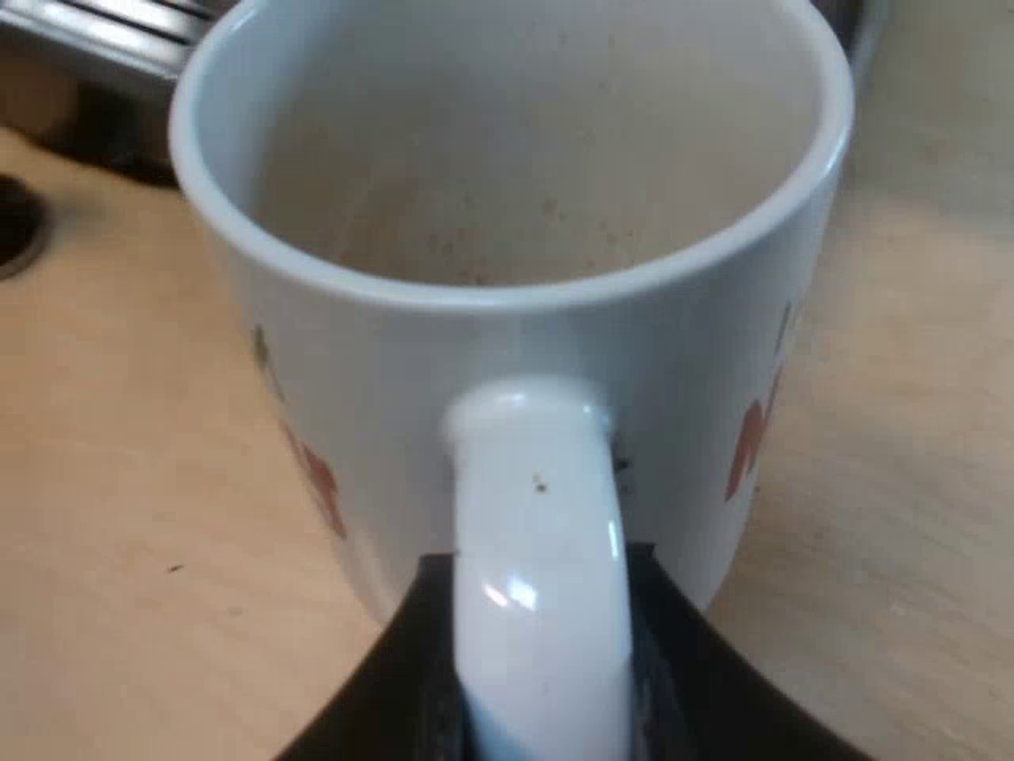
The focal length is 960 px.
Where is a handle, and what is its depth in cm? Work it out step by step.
Position in the image: (541, 566)
Opposite edges: (454, 574), (624, 567)
Apparent span = √((624 − 454)² + (574 − 567)²) = 170 px
Real span ≈ 1.5 cm
Distance from the camera = focal length × real span ÷ apparent span = 960 × 1.5 ÷ 170 = 8.5 cm
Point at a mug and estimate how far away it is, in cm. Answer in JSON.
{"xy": [558, 205], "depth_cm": 17.0}
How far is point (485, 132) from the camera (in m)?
0.161
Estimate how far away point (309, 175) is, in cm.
14.5
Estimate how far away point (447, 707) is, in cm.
8.0
